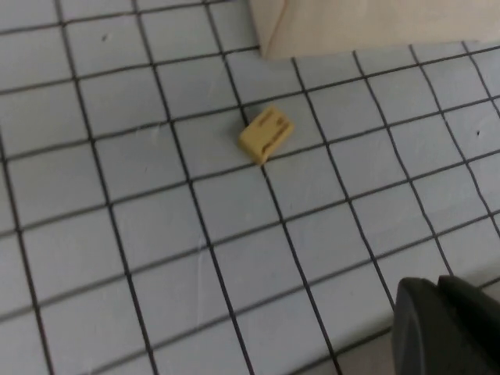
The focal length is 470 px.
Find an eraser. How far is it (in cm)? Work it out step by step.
Pixel: (266, 133)
Edge pixels: (247, 153), (285, 115)
Size in pixels = √((285 − 247)² + (153 − 115)²) = 54 px
Physical size ≈ 3.8 cm
Depth = focal length × physical size ÷ size in pixels = 470 × 3.8 ÷ 54 = 33.1 cm
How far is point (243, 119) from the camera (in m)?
0.327
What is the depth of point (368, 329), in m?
0.299
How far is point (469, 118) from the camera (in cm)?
37.1
